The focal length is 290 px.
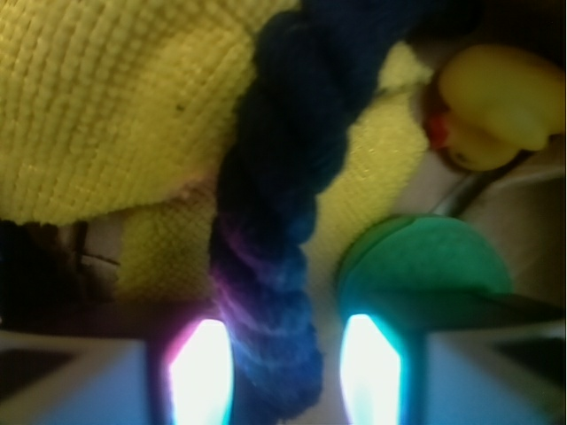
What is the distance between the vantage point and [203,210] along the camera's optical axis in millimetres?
68

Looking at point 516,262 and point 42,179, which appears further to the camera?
point 516,262

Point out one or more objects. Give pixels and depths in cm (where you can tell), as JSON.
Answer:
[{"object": "rubber duck", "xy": [496, 106], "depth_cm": 6.7}, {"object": "green ball", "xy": [425, 265], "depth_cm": 6.8}, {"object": "yellow knitted cloth", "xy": [106, 98]}, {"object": "blue rope", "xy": [275, 229]}]

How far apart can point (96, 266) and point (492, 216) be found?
123mm

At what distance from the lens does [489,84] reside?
6.7 centimetres

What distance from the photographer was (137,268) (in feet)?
0.241

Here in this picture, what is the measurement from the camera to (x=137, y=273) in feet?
0.242

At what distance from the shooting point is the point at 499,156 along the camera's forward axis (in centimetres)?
7.4

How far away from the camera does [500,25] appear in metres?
0.074

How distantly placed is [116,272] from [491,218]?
0.383 ft

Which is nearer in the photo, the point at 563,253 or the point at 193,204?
the point at 193,204

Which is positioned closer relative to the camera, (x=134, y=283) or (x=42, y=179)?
(x=42, y=179)

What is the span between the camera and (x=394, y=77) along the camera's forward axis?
69 mm

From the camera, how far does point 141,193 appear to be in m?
0.062

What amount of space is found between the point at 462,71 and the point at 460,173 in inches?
1.25

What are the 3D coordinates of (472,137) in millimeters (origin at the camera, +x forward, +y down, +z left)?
(74, -21, -54)

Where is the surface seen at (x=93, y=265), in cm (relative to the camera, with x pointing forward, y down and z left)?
(7.9, 1.3, 4.9)
